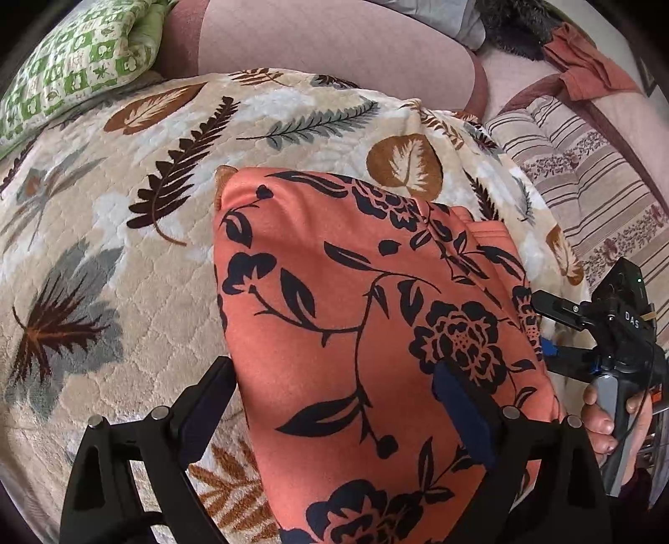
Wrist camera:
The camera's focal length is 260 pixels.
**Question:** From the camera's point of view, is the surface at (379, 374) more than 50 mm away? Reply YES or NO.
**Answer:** YES

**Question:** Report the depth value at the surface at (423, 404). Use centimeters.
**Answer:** 11.1 cm

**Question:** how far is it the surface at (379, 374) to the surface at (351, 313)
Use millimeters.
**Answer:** 31 mm

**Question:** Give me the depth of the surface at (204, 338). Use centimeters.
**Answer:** 14.3 cm

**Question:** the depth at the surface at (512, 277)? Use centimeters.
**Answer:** 19.1 cm

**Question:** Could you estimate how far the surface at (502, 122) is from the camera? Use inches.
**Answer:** 18.6 in

